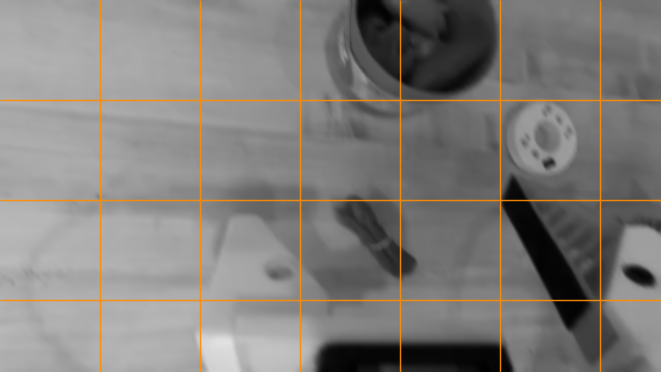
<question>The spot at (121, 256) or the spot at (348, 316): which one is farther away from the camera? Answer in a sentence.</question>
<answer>The spot at (348, 316) sits farther back.</answer>
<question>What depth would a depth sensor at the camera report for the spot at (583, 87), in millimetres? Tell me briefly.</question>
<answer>Estimated at 480 millimeters.</answer>
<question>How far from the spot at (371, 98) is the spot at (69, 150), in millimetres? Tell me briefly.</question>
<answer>Around 259 millimeters.</answer>
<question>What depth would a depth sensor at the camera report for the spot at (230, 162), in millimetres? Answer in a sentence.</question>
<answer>That's 344 millimeters.</answer>
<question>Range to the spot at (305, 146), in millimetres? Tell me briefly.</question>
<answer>Close to 365 millimeters.</answer>
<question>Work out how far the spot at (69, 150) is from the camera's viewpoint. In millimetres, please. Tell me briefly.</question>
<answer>Approximately 308 millimeters.</answer>
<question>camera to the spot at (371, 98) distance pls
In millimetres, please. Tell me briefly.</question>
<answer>344 millimeters or so.</answer>
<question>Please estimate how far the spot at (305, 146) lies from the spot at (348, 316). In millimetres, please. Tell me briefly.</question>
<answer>170 millimeters or so.</answer>
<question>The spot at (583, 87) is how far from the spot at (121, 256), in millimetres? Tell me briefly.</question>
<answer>roughly 559 millimeters</answer>
